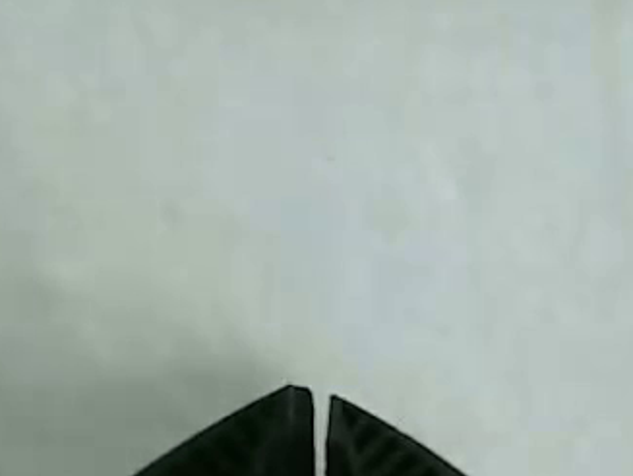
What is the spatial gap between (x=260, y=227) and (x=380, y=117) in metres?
0.027

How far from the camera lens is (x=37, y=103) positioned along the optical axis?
0.478 feet

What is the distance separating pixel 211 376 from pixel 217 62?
5.1 centimetres

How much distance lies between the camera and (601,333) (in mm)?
138

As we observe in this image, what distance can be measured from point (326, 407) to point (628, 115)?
69 millimetres

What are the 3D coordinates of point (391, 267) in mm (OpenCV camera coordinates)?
(12, 5, 141)

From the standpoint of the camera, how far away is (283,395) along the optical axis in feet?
0.408

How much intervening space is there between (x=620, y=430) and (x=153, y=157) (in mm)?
87

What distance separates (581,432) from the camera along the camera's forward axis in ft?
0.445

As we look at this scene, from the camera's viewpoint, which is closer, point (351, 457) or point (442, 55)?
point (351, 457)

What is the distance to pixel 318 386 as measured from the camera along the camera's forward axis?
13.8cm

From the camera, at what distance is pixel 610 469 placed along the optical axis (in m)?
0.135

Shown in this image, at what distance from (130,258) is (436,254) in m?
0.049

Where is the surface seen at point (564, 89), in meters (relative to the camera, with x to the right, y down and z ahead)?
(0.041, -0.025, 0.145)

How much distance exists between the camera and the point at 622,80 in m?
0.145

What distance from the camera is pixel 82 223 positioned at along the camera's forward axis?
14.3 centimetres

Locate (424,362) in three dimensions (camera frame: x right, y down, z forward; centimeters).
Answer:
(1.7, 2.0, 13.8)

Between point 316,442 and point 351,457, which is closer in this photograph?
point 351,457

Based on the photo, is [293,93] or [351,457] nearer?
[351,457]

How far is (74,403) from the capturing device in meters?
0.138

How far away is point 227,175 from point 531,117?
2.01 inches
